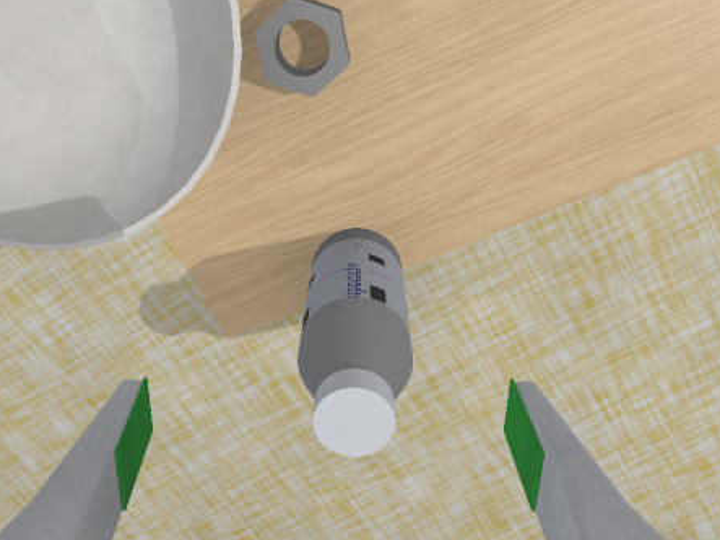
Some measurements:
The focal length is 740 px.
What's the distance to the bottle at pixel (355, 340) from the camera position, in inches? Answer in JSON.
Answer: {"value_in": 11.3}
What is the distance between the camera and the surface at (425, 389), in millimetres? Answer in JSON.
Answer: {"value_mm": 424}
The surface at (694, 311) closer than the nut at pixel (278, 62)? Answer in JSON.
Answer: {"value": false}
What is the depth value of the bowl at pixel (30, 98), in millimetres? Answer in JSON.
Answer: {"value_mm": 353}
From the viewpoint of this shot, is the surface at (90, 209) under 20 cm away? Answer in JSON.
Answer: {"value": false}
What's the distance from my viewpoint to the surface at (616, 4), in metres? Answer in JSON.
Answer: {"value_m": 0.341}
